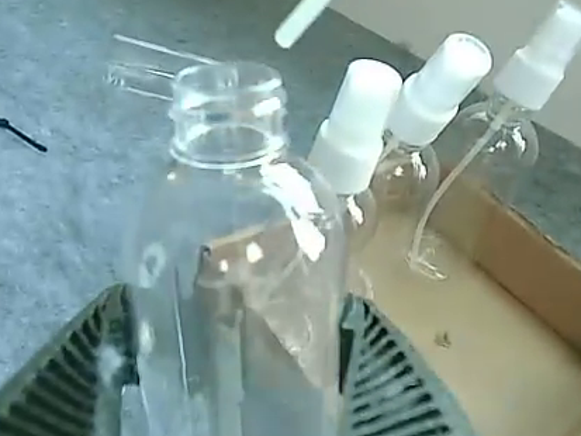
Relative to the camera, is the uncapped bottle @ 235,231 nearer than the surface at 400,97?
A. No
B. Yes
B
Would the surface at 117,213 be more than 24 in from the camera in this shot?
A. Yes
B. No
B
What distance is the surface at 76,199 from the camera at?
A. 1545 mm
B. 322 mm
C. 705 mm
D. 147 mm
B
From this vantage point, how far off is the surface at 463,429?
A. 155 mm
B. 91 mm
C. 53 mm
B
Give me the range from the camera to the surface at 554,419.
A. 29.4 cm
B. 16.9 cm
A
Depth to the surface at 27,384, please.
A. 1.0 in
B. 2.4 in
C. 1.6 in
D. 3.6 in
D
